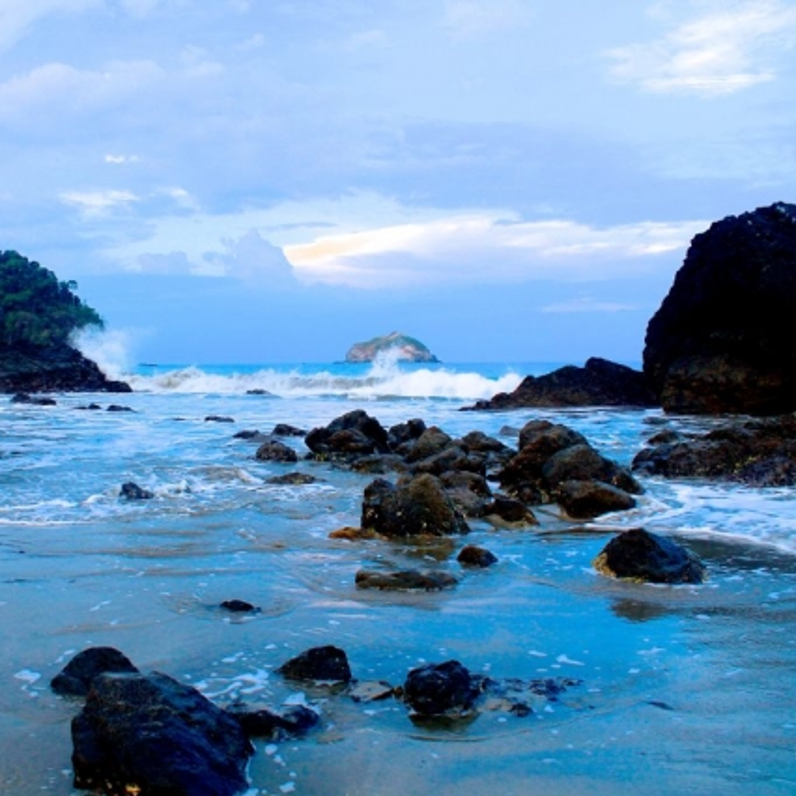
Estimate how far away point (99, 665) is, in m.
4.078
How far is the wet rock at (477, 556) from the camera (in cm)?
699.6
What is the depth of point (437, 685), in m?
3.881
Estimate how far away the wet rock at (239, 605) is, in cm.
554.7
